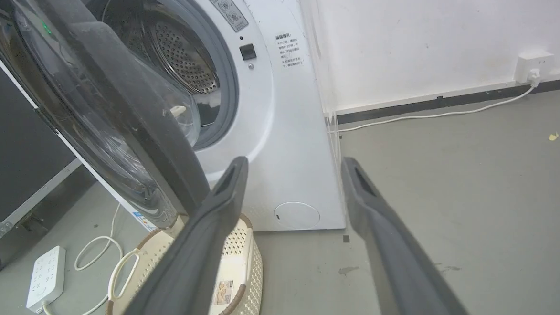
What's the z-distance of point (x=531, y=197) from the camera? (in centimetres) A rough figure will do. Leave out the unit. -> 52
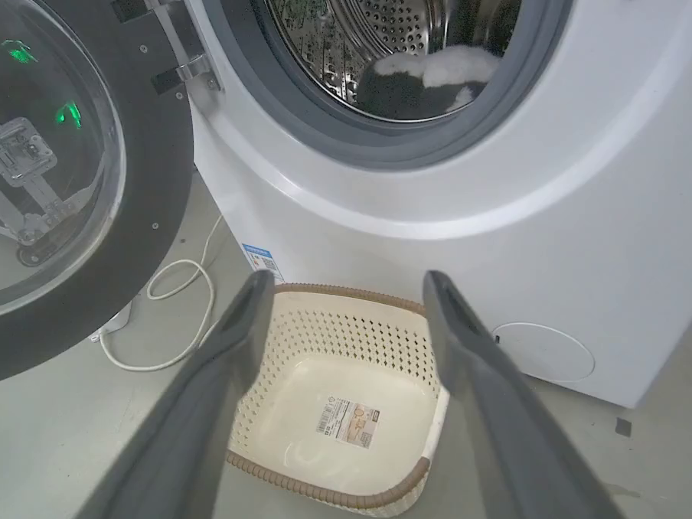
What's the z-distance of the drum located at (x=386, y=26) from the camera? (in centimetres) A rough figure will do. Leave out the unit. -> 60
